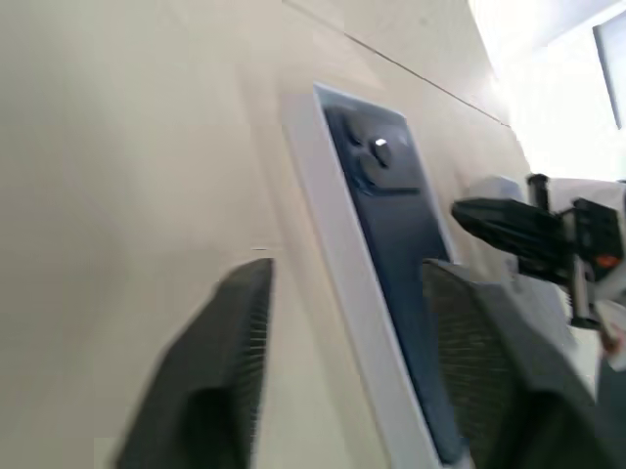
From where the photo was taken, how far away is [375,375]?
0.150 metres

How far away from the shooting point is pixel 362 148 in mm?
176

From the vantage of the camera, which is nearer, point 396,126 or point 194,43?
point 194,43

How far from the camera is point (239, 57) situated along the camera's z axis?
0.160m

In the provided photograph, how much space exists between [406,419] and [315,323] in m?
0.050

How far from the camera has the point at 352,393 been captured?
0.146m

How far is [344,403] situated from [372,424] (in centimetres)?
1.7

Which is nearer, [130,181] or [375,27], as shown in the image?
[130,181]

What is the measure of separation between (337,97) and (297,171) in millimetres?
42

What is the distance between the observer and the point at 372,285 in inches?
5.91

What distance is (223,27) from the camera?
0.516 ft

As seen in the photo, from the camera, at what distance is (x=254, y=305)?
0.250ft

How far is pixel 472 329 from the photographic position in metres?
0.073

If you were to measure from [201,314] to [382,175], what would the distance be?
13.3 cm

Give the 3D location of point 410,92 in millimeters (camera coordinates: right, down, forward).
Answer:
(80, -116, 305)

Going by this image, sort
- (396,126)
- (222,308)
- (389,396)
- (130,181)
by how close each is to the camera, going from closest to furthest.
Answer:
1. (222,308)
2. (130,181)
3. (389,396)
4. (396,126)

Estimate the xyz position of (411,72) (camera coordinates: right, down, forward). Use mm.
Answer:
(85, -139, 322)

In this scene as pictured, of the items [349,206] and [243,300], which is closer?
[243,300]

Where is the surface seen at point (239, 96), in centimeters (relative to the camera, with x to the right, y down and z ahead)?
(-2.8, -5.6, 15.3)

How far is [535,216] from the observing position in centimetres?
24.2

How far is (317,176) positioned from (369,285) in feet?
0.163

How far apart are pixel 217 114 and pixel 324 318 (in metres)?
0.086

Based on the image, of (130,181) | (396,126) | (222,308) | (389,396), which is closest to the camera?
(222,308)
